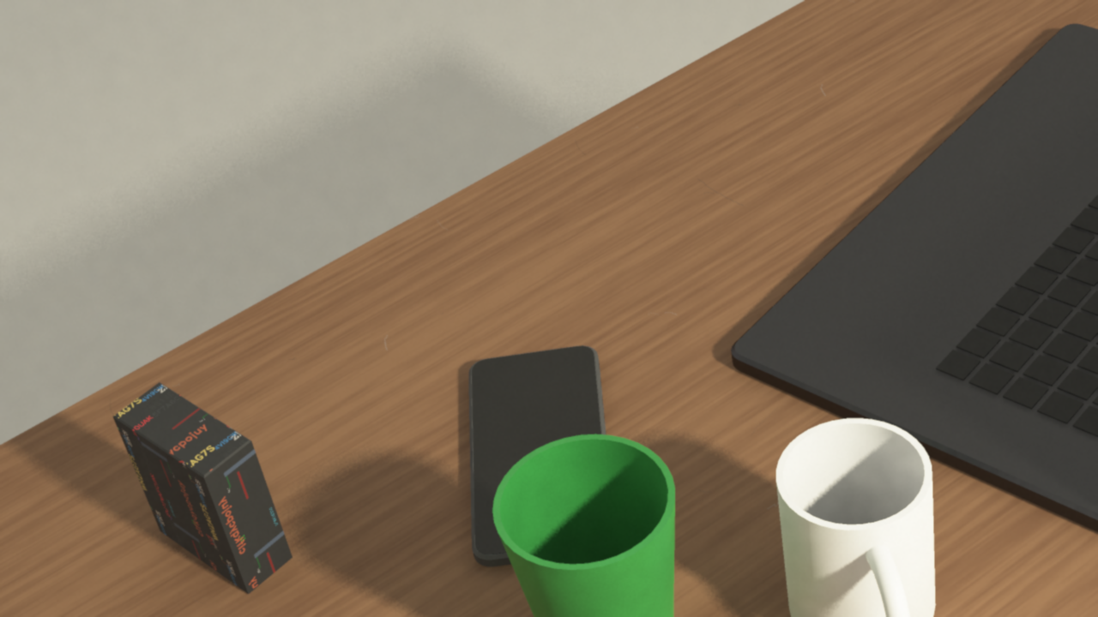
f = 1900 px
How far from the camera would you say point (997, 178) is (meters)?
About 1.062 m from the camera.
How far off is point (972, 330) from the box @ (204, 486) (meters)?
Roughly 0.393 m.
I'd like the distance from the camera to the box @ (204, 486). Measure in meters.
0.878 m, roughly.
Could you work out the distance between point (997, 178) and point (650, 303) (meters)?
approx 0.207 m
